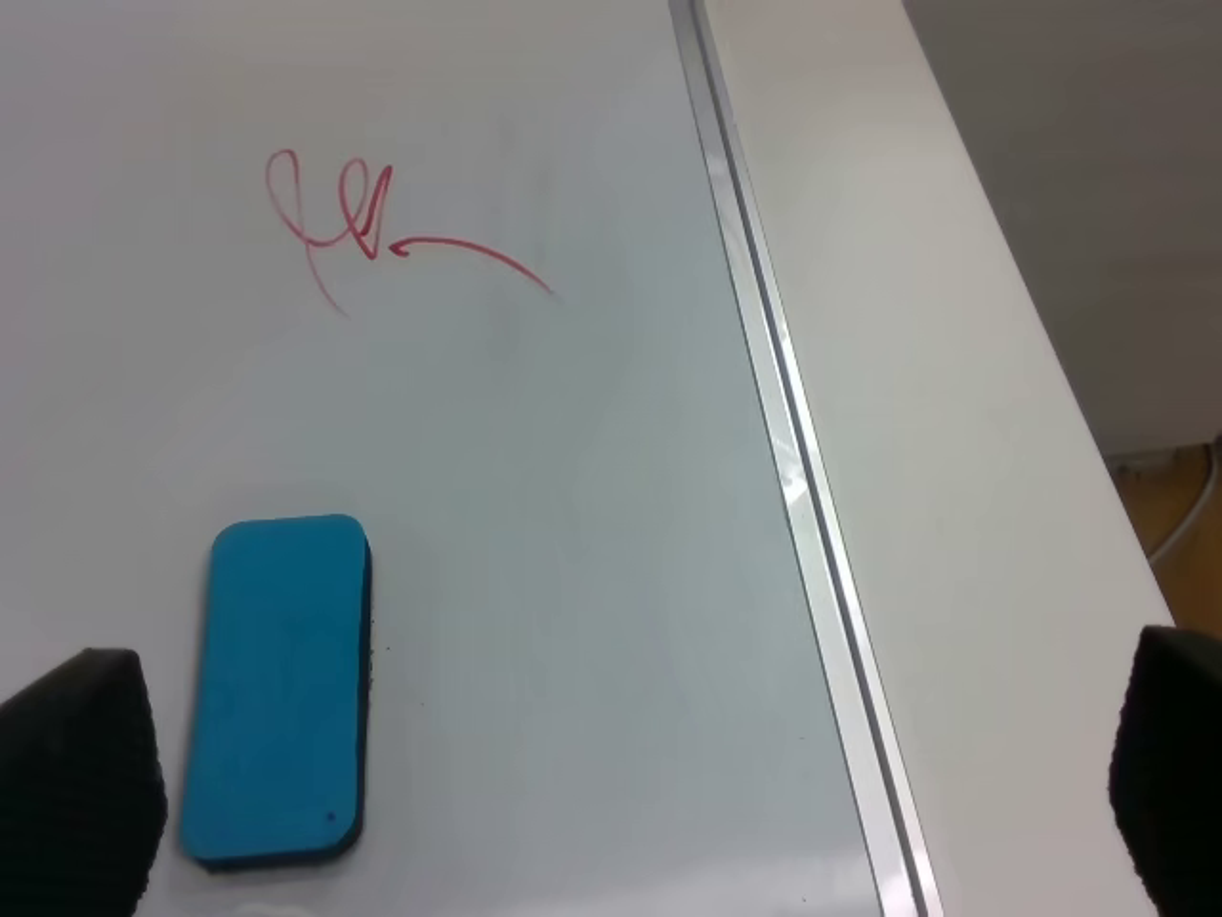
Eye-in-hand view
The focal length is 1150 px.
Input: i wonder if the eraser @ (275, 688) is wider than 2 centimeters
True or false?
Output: true
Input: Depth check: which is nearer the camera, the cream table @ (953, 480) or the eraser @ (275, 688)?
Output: The nearer one is the eraser.
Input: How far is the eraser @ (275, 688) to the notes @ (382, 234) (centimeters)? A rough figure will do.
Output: That's roughly 23 centimeters.
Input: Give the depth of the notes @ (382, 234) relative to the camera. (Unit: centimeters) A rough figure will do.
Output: I'd estimate 53 centimeters.
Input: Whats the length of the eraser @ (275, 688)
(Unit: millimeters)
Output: Best guess, 126 millimeters.
